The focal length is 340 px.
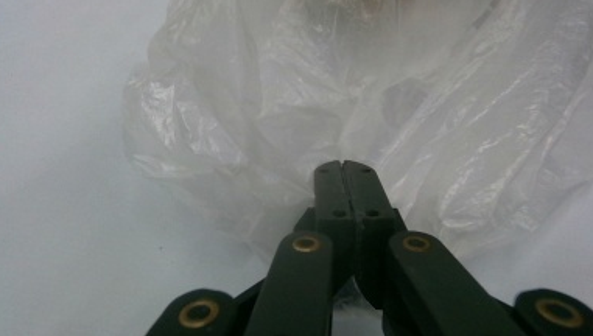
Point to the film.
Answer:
[369, 98]

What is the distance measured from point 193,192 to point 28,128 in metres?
0.09

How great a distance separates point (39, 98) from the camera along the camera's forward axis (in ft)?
0.47

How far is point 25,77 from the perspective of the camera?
0.15m

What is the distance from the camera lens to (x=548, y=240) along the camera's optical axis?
98mm

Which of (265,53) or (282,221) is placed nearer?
(282,221)

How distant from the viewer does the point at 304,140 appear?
126mm

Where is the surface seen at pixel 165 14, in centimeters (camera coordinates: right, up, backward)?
(-6.4, 7.6, -16.8)

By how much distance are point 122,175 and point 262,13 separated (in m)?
0.10

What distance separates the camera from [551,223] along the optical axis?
0.11 meters

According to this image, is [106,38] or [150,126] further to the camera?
[106,38]

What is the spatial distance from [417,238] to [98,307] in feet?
0.32

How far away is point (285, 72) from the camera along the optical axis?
148mm

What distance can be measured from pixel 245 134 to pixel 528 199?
99 millimetres

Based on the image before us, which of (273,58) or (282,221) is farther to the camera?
(273,58)

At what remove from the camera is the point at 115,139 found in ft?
0.43

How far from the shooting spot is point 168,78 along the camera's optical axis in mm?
131

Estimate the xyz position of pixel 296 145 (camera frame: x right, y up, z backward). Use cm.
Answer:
(0.0, 0.8, -12.4)
